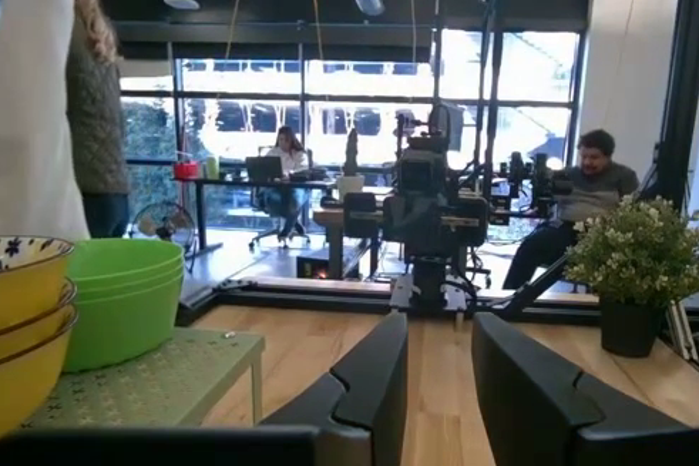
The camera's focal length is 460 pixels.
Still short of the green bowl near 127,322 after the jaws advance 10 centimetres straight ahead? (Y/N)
Y

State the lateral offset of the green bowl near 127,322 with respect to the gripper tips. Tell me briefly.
For the green bowl near 127,322: 17.9 centimetres left.

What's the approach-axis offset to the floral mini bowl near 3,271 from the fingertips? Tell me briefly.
About 5.5 centimetres along the axis.

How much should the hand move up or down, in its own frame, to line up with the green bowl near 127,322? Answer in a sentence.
You'd move 7.9 centimetres down.

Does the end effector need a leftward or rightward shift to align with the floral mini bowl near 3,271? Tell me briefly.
Left for the floral mini bowl near 3,271.

